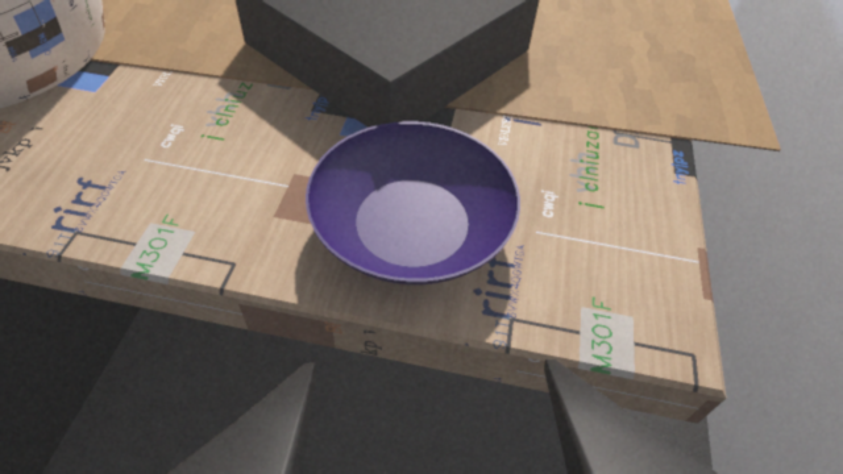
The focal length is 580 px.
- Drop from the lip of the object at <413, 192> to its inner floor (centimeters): 1.8 cm
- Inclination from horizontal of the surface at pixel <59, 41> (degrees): 82 deg
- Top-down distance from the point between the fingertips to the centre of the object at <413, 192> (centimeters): 8.7 cm
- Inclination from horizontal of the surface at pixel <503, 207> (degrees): 48 deg
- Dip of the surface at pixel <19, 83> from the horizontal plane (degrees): 78 deg
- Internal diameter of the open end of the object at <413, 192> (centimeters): 8.3 cm
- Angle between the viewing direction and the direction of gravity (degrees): 38 deg
